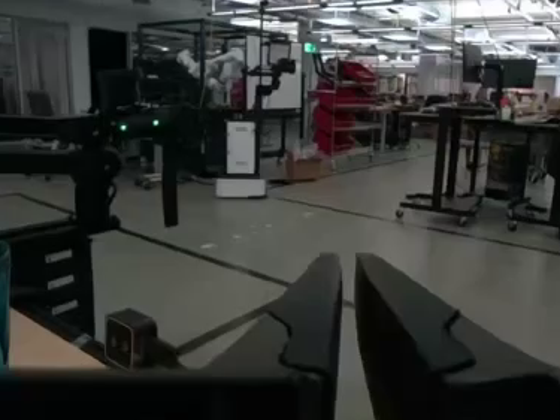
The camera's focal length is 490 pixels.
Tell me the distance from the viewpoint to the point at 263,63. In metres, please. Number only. 4.05
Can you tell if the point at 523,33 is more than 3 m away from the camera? Yes
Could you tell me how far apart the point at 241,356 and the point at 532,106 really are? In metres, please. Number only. 3.78
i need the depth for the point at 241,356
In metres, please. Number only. 0.06
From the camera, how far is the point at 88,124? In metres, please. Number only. 0.84
